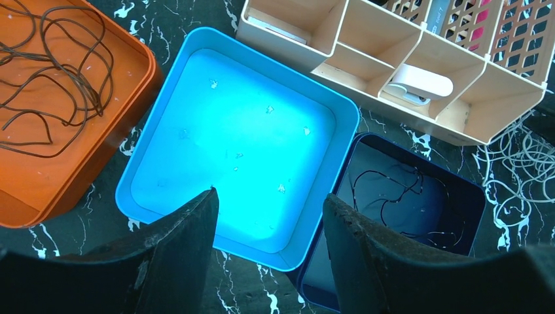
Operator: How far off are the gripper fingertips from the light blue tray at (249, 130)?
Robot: 6.9 in
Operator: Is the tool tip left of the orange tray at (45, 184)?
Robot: No
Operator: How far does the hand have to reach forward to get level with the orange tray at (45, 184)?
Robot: 2.9 in
